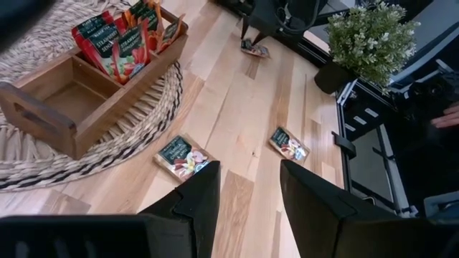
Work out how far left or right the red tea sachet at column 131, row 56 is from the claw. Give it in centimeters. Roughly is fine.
13 centimeters to the left.
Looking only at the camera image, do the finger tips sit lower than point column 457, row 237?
No.
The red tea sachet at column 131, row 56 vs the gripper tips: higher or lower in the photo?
Higher.
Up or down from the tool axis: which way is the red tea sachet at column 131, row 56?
Up.
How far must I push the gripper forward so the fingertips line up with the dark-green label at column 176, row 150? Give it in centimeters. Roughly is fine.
19 centimeters.
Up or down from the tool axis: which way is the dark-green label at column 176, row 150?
Down.
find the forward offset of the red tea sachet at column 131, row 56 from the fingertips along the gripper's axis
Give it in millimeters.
193 millimeters.
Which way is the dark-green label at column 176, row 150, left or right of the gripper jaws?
Left.
